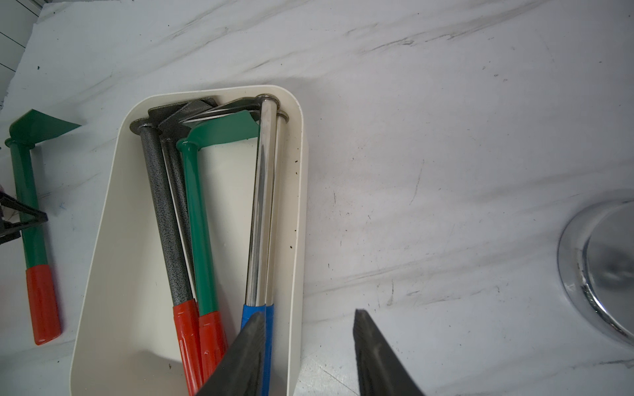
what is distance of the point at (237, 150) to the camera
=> approximately 349 millimetres
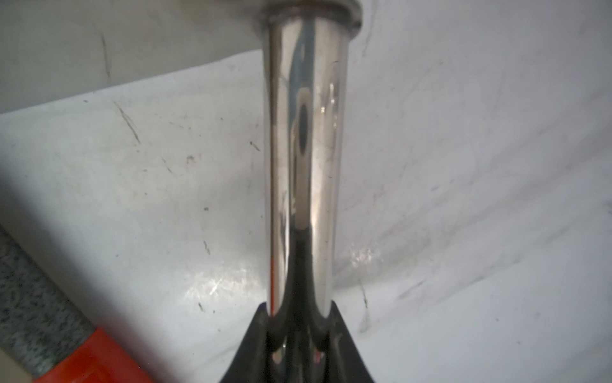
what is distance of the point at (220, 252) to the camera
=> approximately 100 millimetres
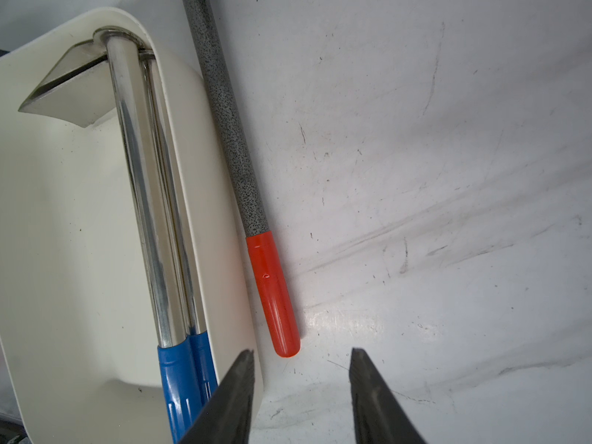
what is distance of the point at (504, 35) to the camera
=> approximately 173 millimetres
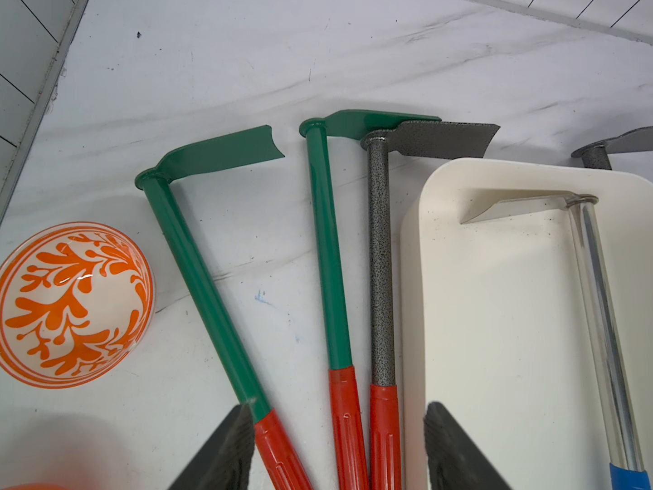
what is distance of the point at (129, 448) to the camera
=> approximately 254 millimetres
